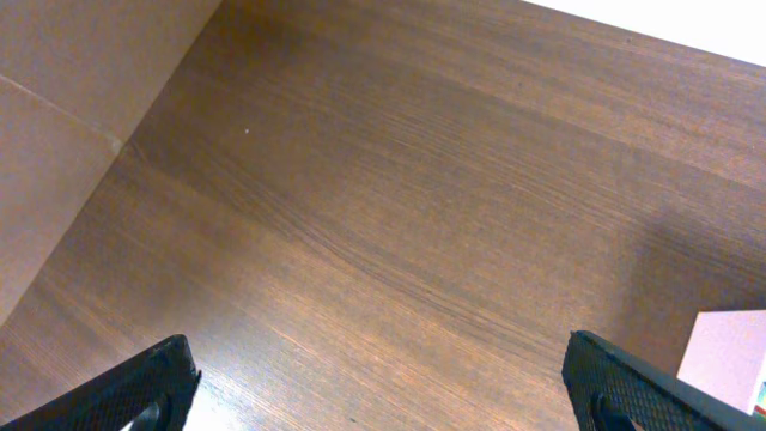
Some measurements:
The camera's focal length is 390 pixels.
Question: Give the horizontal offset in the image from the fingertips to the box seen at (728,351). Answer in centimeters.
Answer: Right 28.3 centimeters.

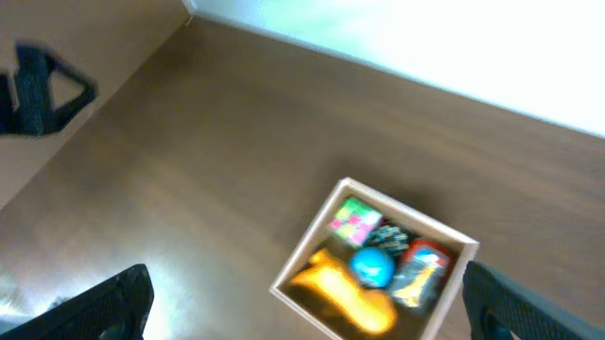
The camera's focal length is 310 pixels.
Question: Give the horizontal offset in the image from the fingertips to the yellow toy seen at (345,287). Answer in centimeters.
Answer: Right 6.0 centimeters.

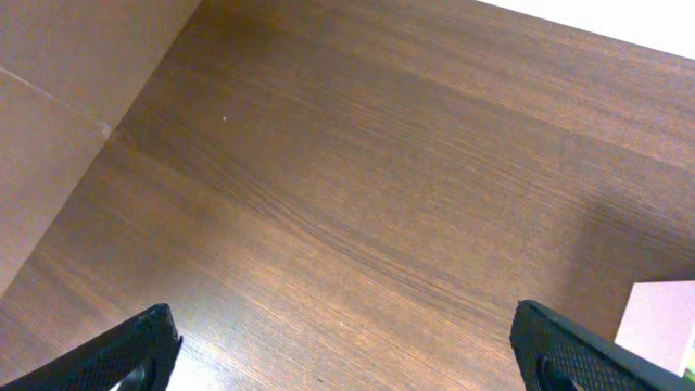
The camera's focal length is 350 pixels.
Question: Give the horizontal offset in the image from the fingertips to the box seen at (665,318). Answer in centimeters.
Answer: Right 28.7 centimeters.

